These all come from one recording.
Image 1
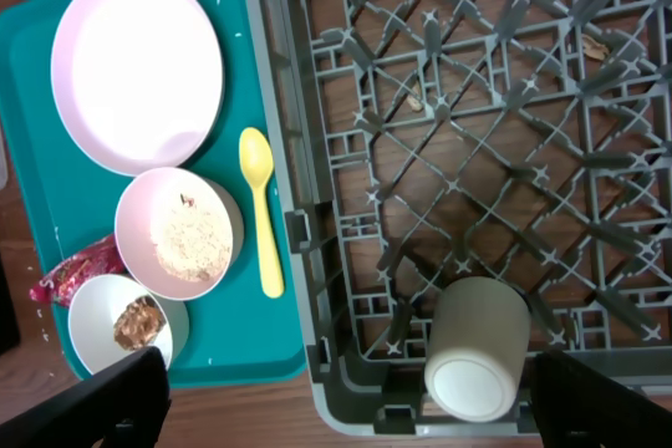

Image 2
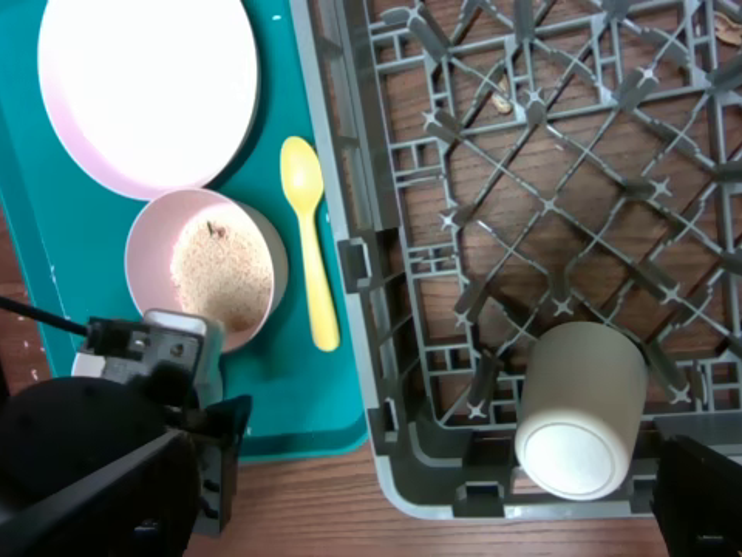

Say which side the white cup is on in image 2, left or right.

right

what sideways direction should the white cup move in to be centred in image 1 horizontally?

left

